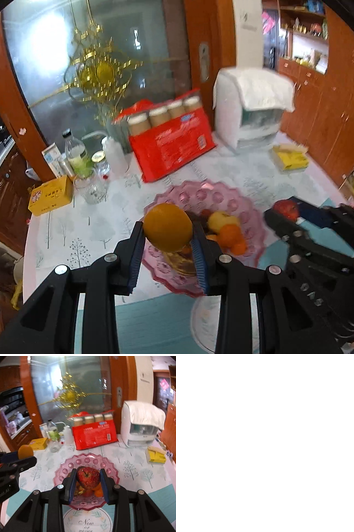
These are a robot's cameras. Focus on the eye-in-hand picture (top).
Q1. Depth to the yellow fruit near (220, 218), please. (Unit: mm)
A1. roughly 341 mm

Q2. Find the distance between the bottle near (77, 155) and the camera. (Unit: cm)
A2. roughly 47.0 cm

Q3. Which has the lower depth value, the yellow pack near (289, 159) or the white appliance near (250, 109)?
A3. the white appliance

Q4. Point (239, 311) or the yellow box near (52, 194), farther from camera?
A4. the yellow box near (52, 194)

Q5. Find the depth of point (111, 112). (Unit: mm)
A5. roughly 542 mm

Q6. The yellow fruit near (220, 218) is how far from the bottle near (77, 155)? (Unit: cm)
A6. roughly 46.0 cm

